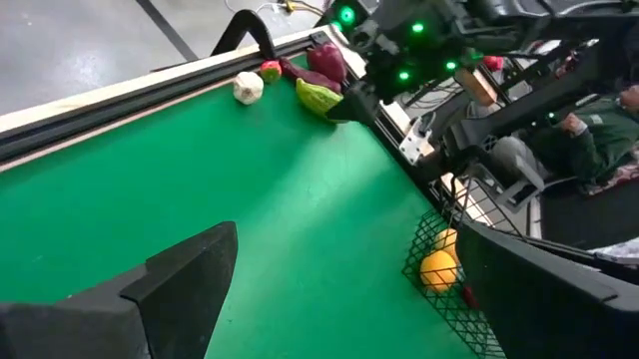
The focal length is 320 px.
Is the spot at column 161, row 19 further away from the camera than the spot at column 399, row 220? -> yes
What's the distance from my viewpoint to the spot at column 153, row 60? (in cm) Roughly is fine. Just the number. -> 148
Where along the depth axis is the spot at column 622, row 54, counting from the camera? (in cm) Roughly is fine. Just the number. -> 44
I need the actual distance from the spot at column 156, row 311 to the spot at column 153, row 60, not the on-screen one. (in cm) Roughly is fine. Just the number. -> 170
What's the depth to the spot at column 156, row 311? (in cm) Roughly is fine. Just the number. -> 6
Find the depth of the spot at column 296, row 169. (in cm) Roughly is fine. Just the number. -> 50
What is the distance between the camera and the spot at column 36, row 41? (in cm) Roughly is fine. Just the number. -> 120
